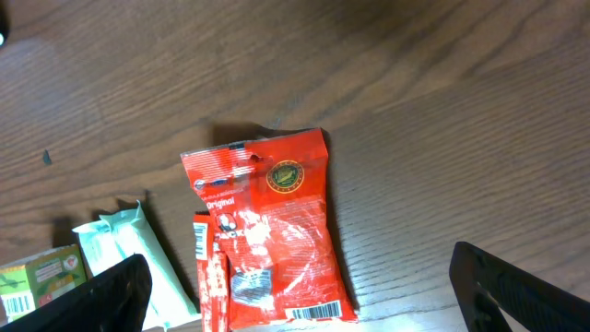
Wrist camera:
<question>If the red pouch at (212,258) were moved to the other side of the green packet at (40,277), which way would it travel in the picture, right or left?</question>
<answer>Left</answer>
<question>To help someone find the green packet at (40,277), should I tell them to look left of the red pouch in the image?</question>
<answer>Yes</answer>
